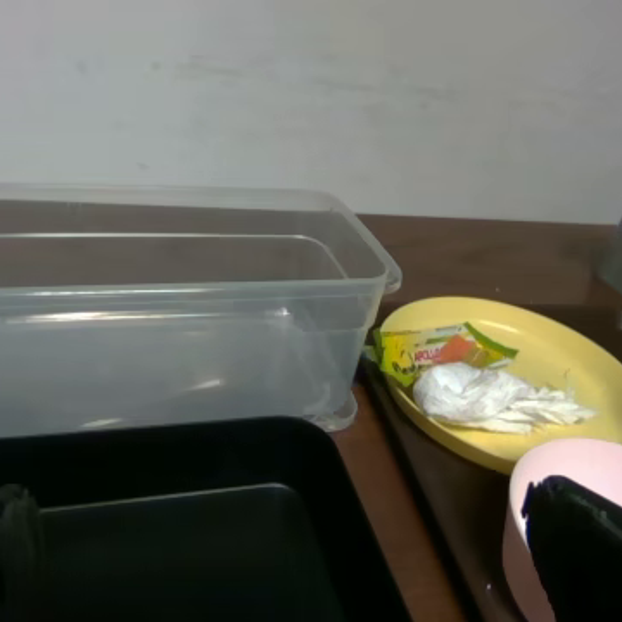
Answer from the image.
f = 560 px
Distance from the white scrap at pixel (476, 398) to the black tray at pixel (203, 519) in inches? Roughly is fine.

7 in

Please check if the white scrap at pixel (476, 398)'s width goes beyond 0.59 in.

yep

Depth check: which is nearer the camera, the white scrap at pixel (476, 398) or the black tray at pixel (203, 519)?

the black tray

